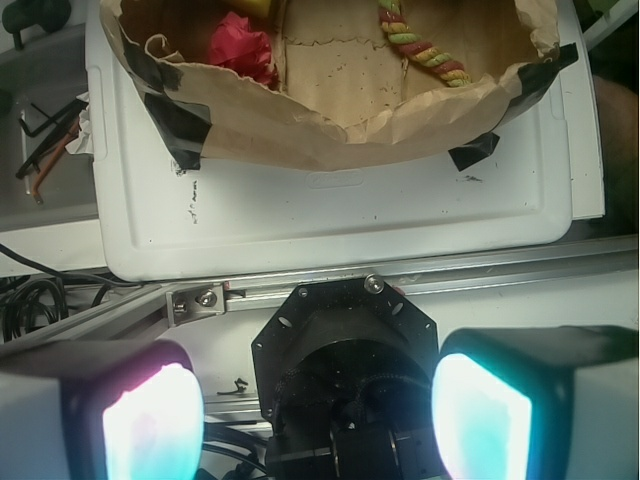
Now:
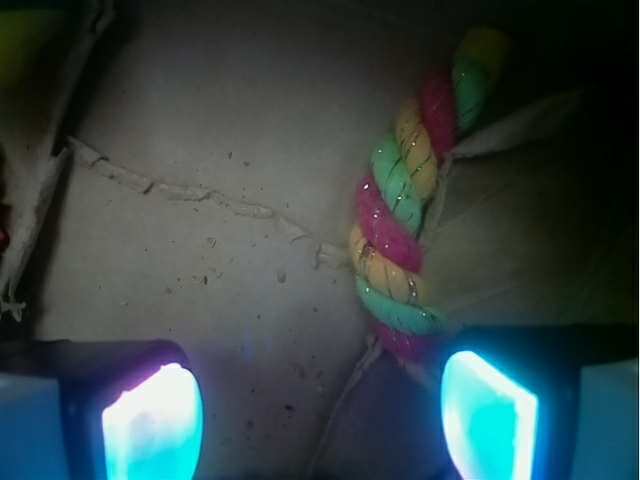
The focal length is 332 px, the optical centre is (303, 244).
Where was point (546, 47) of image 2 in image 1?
out of view
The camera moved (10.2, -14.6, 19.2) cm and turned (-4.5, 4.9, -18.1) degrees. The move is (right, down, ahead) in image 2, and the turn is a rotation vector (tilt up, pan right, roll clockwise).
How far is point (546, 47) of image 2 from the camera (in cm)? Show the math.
Same point in image 1: out of view, so can't triangulate
Depth by eye ≈ 8.5 cm
